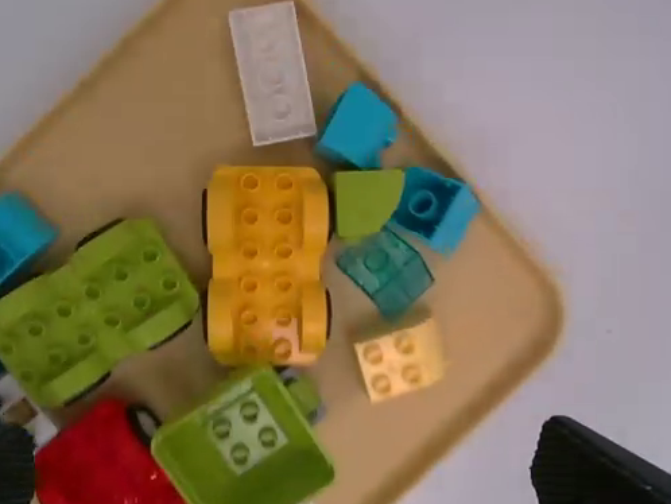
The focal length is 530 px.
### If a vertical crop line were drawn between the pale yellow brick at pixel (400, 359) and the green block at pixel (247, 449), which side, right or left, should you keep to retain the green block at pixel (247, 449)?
left

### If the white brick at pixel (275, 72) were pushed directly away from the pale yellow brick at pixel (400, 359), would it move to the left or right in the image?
left

